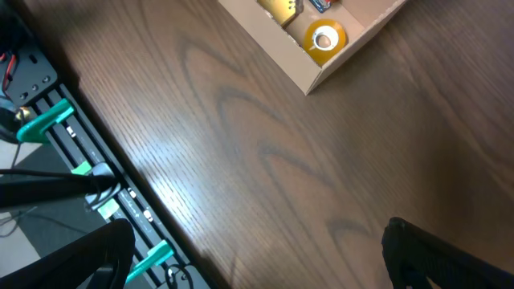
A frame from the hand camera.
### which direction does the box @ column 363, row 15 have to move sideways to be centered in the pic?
left

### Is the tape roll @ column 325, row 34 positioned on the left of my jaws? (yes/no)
no

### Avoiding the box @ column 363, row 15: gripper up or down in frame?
down

